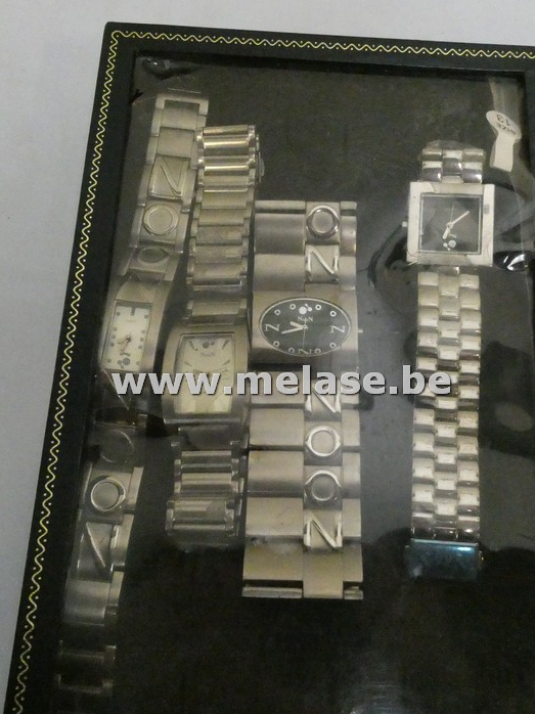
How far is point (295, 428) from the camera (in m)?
0.216
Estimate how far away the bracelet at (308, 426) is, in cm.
22.5
